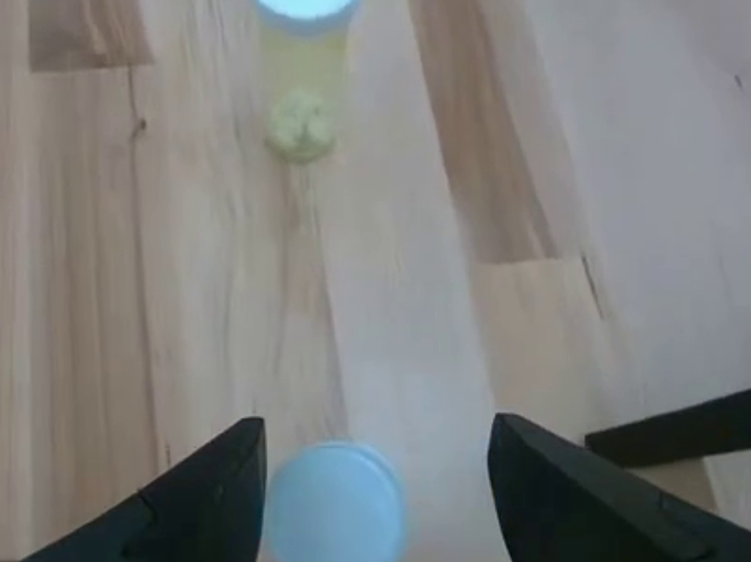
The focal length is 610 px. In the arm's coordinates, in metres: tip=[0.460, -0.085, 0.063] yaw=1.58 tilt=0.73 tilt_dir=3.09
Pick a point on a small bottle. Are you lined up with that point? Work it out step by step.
Small bottle: at (301, 103)
Going straight down, the gripper lands at: (351, 489)
Gap right in the image ≈ -0.015 m
Gap up in the image ≈ 0.104 m
Image right, in the arm's axes = (cos(yaw), sin(yaw)) = (cos(1.58), sin(1.58)) = (-0.009, 1.000)
Image up, in the arm's axes = (-sin(yaw), cos(yaw)) = (-1.000, -0.009)
Move = gap right · image right + gap up · image up = -0.015 · (-0.009, 1.000) + 0.104 · (-1.000, -0.009) = (-0.104, -0.016) m
Target = tip + move = (0.460, -0.085) + (-0.104, -0.016) = (0.356, -0.101) m
Length of the move = √((-0.104)² + (-0.016)²) = 0.105 m
Lined up (within 0.02 m)? 0.105 ≥ 0.02, so no
